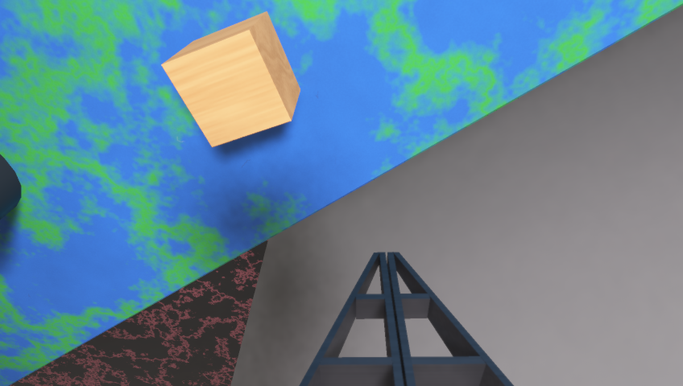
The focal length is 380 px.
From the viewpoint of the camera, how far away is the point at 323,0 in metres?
0.17

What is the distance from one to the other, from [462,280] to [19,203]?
0.47 meters

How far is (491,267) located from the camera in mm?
497

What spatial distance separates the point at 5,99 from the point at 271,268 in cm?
66.8

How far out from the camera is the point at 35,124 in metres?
0.21

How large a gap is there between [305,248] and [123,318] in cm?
51.3

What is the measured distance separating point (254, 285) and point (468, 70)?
4.425 ft

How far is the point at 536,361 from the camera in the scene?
0.39 meters

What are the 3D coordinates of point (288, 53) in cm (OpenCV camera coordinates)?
(-2.5, -6.7, 18.3)

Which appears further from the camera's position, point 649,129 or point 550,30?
point 649,129

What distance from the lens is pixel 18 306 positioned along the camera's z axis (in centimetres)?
29.5

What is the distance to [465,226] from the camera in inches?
22.64

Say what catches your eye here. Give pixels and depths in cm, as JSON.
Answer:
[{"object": "block", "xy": [236, 80], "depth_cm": 15.2}]

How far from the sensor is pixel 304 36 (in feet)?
0.59

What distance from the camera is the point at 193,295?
145.5 cm

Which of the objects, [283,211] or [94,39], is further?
[283,211]

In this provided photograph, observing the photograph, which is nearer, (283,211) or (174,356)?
(283,211)

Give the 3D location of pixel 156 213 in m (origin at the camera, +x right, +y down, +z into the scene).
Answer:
(-0.116, 0.013, 0.241)
